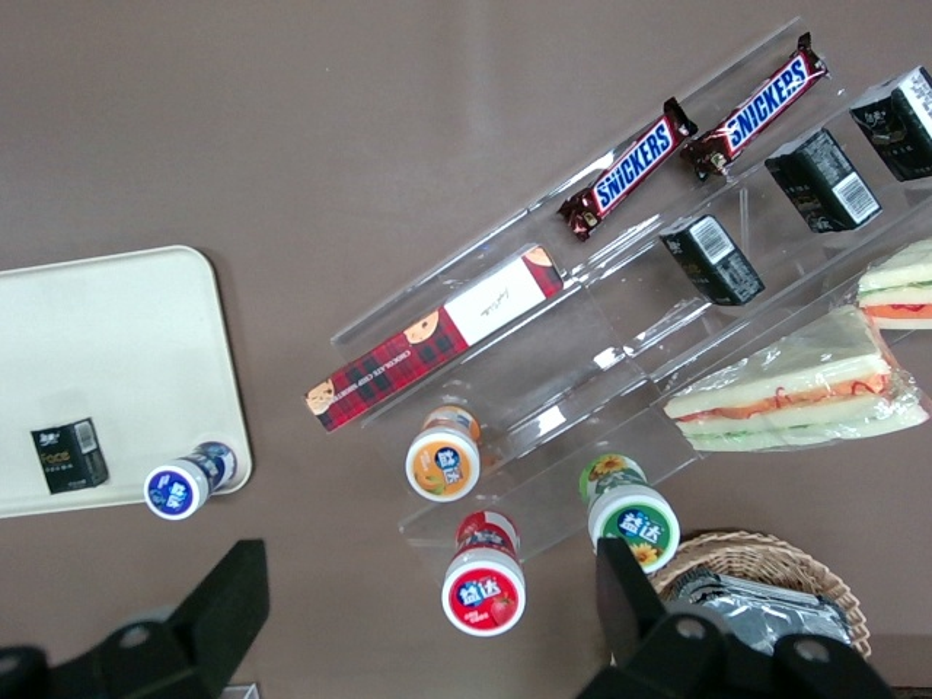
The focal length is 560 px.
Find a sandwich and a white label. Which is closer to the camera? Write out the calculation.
Sandwich: pixel (823, 385), depth ≈ 32.8 cm
White label: pixel (487, 306), depth ≈ 45.4 cm
Compare the depths: 32.8 < 45.4
Answer: sandwich
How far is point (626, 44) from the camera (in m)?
0.521
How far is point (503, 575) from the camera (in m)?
0.359
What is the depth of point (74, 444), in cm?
58.8
